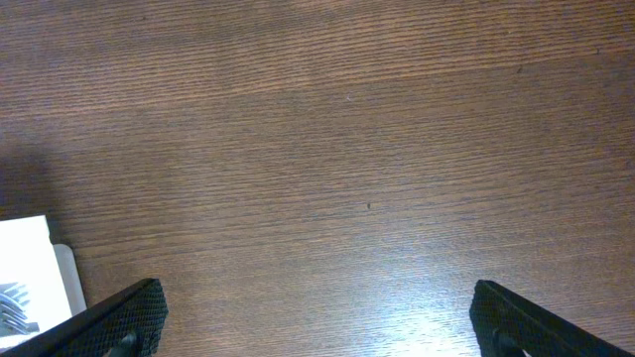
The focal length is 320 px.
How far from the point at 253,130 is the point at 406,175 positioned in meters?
0.110

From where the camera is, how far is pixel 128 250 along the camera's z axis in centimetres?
22.5

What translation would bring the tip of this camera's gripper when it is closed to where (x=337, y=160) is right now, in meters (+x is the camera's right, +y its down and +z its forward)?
(0.016, -0.047, 0.128)

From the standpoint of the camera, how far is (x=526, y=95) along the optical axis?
0.222 m

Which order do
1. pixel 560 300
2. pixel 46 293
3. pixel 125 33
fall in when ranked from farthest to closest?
pixel 560 300 → pixel 125 33 → pixel 46 293

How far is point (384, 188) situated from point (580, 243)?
6.01 inches

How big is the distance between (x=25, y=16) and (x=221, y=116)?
0.140 metres

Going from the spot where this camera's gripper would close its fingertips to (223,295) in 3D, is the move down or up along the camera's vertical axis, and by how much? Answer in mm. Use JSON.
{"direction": "down", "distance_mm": 50}

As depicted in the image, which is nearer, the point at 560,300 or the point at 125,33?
the point at 125,33

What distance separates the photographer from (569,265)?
0.236 meters

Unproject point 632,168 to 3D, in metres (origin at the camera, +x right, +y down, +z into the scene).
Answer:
(0.228, -0.007, 0.229)

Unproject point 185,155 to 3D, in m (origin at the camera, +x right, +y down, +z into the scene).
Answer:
(-0.088, -0.015, 0.219)

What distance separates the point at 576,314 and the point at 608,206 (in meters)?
0.084

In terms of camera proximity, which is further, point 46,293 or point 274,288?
point 274,288

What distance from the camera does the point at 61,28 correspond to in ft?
0.685

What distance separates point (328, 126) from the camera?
22.0 centimetres

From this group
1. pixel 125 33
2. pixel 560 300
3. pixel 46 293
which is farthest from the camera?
pixel 560 300

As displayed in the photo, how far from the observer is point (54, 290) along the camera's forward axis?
0.573ft

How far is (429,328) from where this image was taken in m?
0.237

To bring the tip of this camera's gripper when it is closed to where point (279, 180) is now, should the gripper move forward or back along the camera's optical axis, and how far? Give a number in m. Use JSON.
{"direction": "forward", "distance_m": 0.128}

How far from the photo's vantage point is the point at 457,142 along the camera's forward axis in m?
0.224

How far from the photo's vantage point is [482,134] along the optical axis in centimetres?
22.4

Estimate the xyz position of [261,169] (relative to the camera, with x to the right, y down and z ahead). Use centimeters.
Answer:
(-3.7, -0.6, 22.2)

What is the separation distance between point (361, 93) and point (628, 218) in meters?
0.216

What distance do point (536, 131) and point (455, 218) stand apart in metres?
0.083

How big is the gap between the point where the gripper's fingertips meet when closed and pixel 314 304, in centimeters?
14.9
